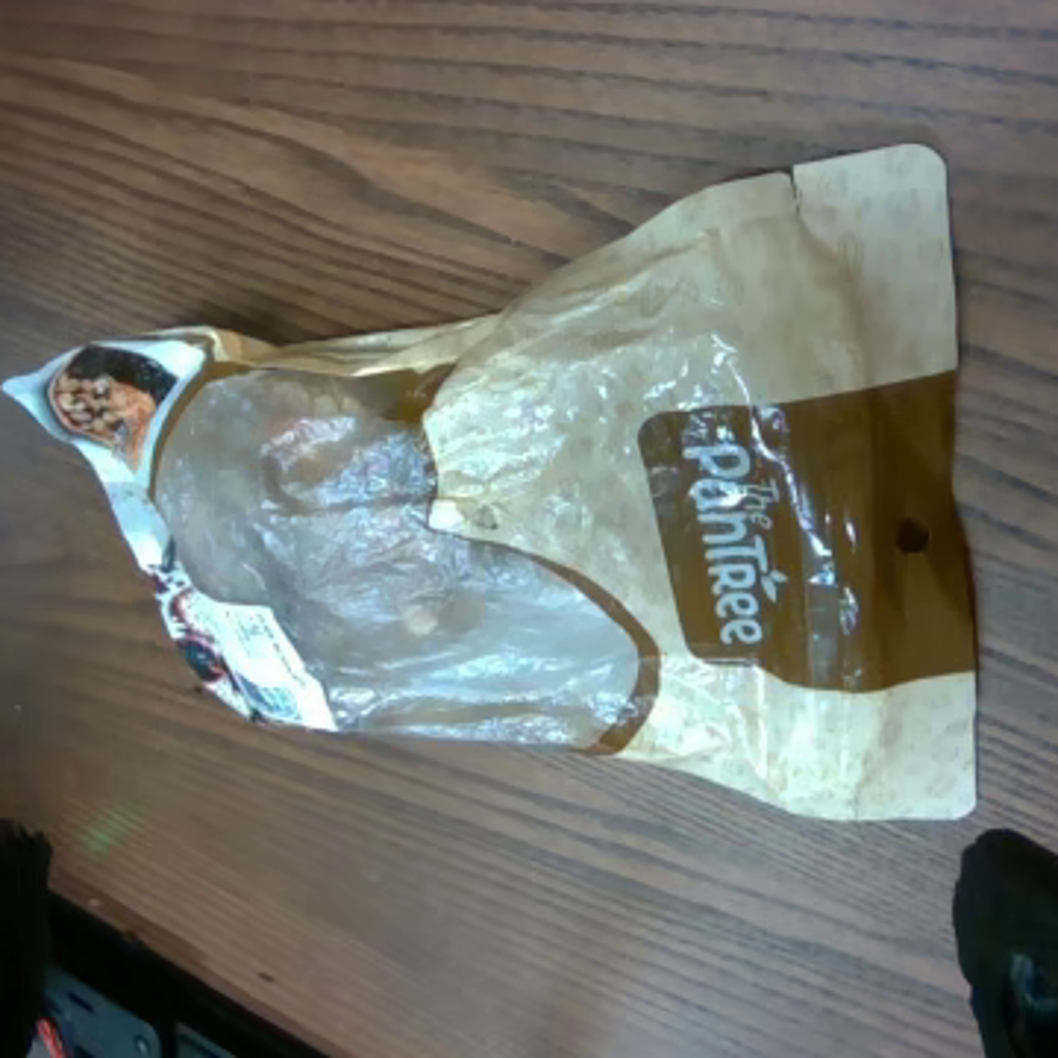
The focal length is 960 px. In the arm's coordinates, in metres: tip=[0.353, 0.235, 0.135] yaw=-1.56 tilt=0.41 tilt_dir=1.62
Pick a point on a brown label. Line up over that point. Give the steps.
Brown label: at (809, 527)
Spot straight below the gripper: (762, 464)
Gap right in the image ≈ 0.011 m
Gap up in the image ≈ -0.013 m
Image right, in the arm's axes = (cos(yaw), sin(yaw)) = (cos(-1.56), sin(-1.56)) = (0.011, -1.000)
Image up, in the arm's axes = (-sin(yaw), cos(yaw)) = (1.000, 0.011)
Move = gap right × image right + gap up × image up = 0.011 × (0.011, -1.000) + (-0.013) × (1.000, 0.011) = (-0.013, -0.011) m
Goal = tip + move = (0.353, 0.235) + (-0.013, -0.011) = (0.340, 0.224) m
Distance to move = √((-0.013)² + (-0.011)²) = 0.017 m
Lined up before moving (within 0.02 m)? 0.017 < 0.02, so yes
